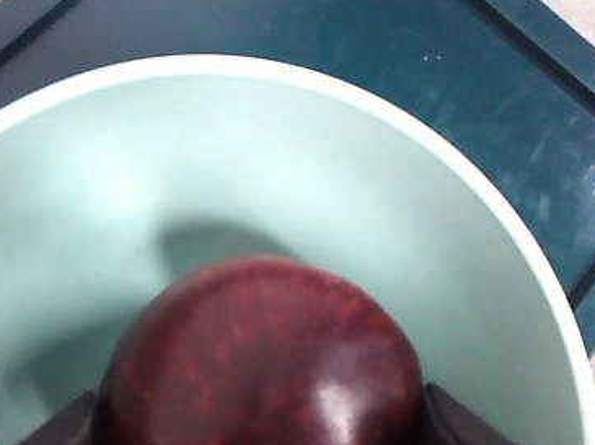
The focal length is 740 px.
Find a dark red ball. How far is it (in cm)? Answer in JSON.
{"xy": [260, 406], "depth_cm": 10.5}
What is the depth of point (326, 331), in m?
0.112
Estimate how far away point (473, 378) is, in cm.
13.7
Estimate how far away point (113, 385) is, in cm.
11.5
